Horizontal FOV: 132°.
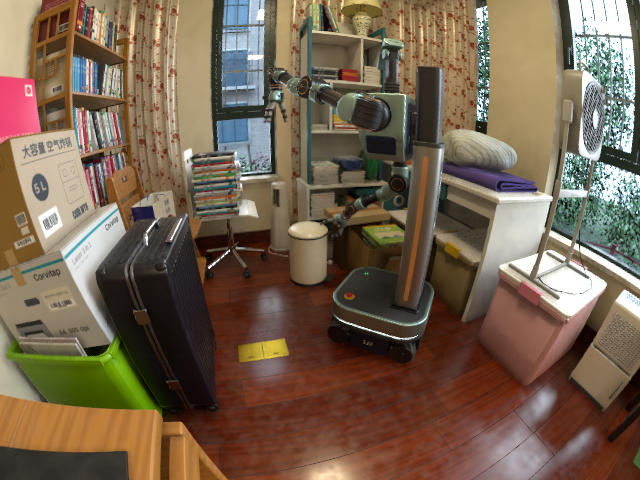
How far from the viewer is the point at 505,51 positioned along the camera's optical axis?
137.0 cm

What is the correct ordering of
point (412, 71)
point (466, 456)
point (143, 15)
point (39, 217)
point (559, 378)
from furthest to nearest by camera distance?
point (412, 71) → point (143, 15) → point (559, 378) → point (466, 456) → point (39, 217)

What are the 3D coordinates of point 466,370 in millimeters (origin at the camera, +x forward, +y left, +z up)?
(1107, -702, -625)

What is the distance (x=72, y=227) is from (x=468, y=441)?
159.2cm

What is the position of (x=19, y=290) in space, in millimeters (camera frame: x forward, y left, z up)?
(475, 905, -152)

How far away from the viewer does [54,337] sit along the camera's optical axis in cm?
55.5

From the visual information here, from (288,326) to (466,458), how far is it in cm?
108.4

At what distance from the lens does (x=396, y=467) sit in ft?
2.365

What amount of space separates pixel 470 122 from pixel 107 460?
2.448 metres

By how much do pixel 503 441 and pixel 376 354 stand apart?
2.418 ft

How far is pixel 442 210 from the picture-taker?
2.330 meters

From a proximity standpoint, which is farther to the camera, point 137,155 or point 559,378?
point 137,155

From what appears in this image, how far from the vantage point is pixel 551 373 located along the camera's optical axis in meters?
0.970

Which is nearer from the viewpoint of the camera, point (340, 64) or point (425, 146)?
point (425, 146)

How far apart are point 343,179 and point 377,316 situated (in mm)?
1116

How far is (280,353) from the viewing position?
1256 mm

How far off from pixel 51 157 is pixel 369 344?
1.444 metres

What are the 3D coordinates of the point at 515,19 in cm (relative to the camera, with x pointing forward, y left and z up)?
(116.9, -137.6, 155.1)

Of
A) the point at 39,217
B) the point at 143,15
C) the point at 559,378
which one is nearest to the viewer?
the point at 39,217

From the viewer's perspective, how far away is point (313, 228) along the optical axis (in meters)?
1.706

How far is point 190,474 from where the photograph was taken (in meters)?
0.207

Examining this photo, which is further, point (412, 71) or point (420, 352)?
point (412, 71)

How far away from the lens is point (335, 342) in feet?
4.367
